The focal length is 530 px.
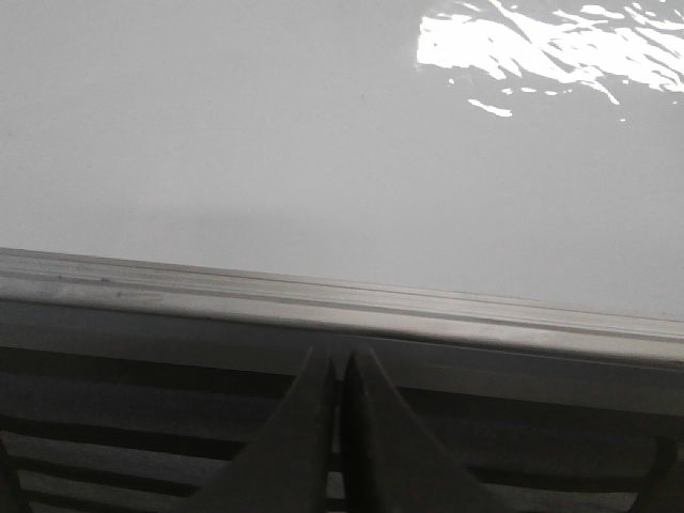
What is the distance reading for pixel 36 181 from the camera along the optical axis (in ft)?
0.692

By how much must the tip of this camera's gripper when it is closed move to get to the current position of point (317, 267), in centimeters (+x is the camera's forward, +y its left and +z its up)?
(9.1, 0.9, 2.0)

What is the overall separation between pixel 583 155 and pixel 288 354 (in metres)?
0.140

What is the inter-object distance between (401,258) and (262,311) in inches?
2.28

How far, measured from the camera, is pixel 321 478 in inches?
2.74

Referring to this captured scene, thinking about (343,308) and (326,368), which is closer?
(326,368)

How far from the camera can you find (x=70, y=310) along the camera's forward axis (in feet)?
0.663

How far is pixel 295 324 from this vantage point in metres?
0.201

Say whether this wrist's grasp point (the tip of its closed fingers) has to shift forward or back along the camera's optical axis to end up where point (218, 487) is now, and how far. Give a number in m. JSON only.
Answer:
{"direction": "back", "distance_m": 0.051}

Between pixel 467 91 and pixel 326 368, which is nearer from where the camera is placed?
pixel 326 368

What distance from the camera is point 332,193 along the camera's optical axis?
210mm

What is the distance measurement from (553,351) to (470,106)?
10.0cm

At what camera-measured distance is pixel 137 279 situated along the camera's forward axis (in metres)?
0.207

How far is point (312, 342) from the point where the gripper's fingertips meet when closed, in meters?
0.087

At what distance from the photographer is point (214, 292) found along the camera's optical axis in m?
0.206

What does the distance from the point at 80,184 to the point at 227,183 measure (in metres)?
0.058

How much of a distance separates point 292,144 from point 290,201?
0.076ft

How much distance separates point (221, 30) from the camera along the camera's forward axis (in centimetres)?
21.7

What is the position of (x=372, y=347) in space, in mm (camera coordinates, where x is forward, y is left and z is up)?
(201, -11, -43)

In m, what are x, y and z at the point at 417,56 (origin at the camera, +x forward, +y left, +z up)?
(0.215, -0.030, 0.073)

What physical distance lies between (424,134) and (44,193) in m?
0.153

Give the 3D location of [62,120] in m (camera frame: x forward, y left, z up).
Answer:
(0.214, 0.113, 0.046)

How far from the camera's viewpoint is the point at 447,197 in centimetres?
20.9

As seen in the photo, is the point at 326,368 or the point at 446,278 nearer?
the point at 326,368

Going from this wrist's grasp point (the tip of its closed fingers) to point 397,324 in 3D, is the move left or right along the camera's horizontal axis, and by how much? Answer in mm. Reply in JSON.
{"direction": "right", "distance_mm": 21}
